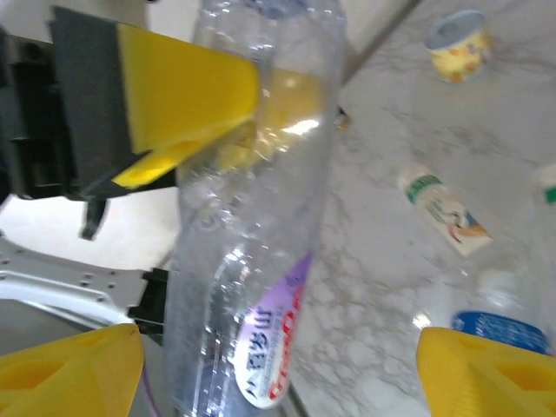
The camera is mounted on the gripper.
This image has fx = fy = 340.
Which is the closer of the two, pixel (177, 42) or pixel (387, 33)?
pixel (177, 42)
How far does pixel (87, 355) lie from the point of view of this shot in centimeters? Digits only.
7.2
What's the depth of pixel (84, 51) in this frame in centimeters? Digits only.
9.6
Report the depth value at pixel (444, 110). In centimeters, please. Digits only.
47.7
